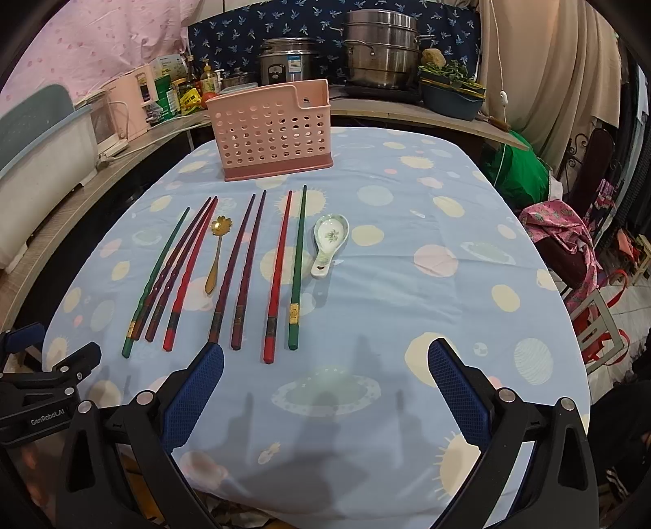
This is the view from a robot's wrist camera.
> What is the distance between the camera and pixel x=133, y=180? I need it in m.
0.532 meters
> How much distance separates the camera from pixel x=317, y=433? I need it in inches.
5.7 inches
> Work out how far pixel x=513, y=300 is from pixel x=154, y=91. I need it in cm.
101.1 centimeters
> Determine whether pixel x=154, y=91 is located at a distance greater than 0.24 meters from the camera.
yep
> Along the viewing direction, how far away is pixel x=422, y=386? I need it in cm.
16.3 centimeters
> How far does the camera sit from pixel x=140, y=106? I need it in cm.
50.8 centimeters
